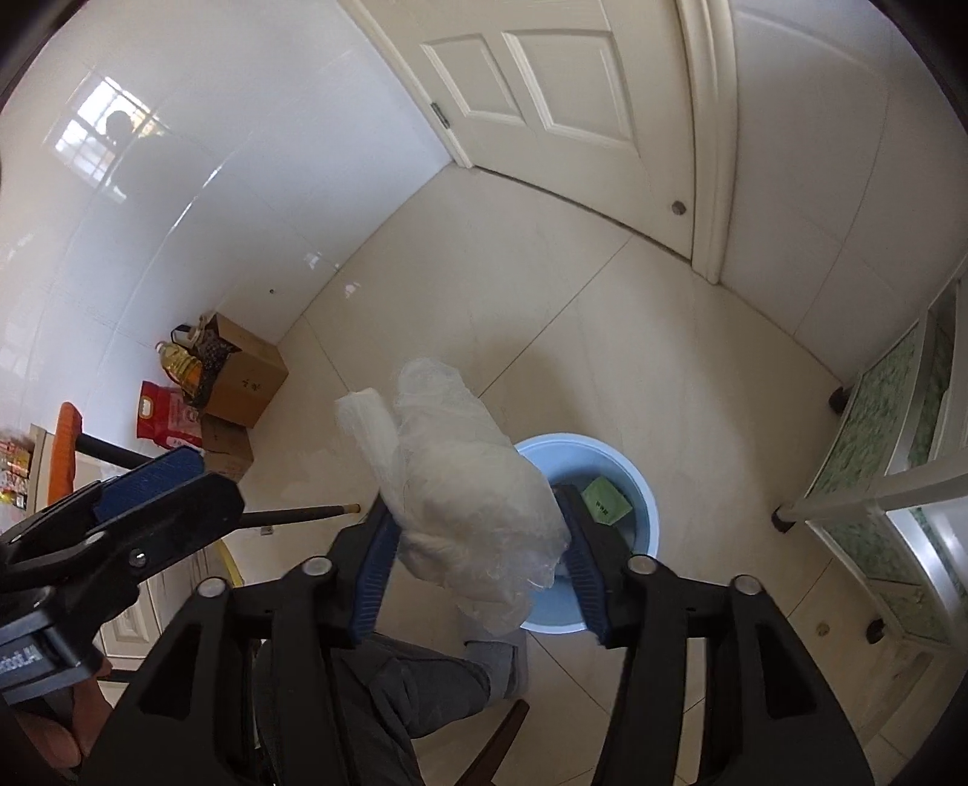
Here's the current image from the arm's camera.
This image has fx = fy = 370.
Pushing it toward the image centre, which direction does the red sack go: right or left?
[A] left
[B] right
[B] right
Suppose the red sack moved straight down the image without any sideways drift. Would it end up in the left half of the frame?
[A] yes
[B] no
[A] yes
